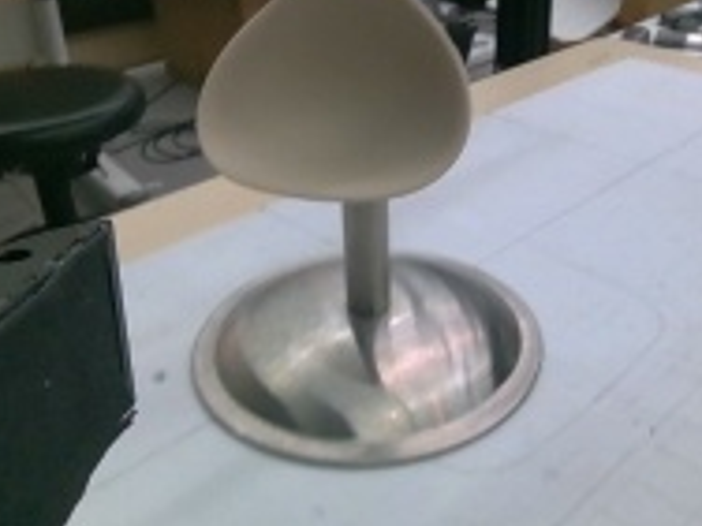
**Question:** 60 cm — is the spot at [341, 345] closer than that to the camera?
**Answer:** Yes.

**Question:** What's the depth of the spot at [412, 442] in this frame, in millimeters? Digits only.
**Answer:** 300

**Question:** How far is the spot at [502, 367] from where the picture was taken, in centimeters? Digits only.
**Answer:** 33.1

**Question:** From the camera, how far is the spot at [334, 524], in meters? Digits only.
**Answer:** 0.275

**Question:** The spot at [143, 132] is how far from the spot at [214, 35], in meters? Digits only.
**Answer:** 0.366

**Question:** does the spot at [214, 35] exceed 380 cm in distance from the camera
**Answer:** No.

